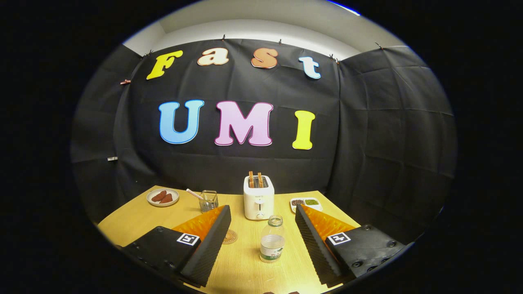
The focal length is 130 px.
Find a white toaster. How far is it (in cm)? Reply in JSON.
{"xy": [258, 197], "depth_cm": 46.5}
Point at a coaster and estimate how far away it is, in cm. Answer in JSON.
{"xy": [230, 236], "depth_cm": 34.6}
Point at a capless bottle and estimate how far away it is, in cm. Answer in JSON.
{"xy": [272, 241], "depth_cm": 21.6}
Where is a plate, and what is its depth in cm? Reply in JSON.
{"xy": [163, 197], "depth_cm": 53.2}
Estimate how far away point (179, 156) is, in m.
0.713
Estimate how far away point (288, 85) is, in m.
0.805
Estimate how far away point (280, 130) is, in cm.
81.6
